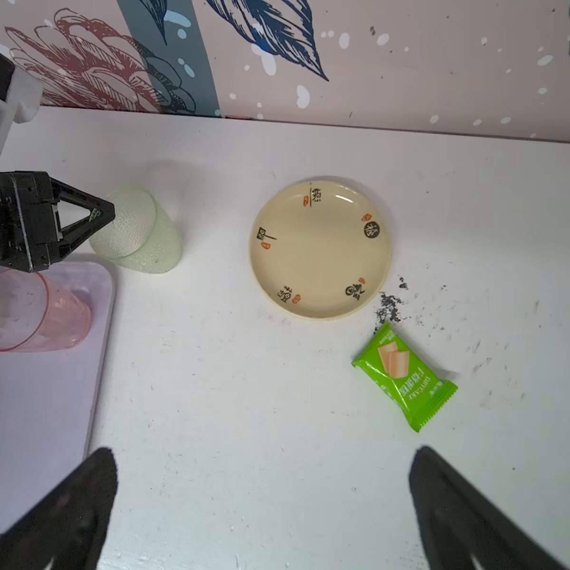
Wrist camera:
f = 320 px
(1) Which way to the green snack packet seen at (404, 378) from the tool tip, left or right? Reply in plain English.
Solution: Pretty sure it's right.
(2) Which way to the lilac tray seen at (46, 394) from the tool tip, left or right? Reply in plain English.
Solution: Pretty sure it's left.
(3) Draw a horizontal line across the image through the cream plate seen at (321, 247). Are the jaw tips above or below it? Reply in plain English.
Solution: In the image, the jaw tips are below the cream plate seen at (321, 247).
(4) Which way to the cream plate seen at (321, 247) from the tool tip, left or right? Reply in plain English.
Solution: Pretty sure it's right.
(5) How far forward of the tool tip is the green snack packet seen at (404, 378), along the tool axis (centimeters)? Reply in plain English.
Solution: Approx. 16.5 cm.
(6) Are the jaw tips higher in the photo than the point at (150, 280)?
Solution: No.
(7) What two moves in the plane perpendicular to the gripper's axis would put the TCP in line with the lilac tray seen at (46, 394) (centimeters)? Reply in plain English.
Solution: In the gripper's frame, pointing the fingers straight at the lilac tray seen at (46, 394) calls for a shift of 23.1 cm to the left and 17.0 cm down.
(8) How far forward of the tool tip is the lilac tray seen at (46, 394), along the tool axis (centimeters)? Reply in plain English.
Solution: Looks like 19.5 cm.
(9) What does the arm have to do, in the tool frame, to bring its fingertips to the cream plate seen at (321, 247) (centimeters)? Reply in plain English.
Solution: In the gripper frame, the offset from the fingertips to the cream plate seen at (321, 247) is 6.7 cm to the right, 4.4 cm down and 27.3 cm forward.
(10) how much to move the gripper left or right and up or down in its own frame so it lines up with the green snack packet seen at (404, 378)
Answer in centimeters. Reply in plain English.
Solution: The gripper should go 13.3 cm to the right and 12.4 cm down.
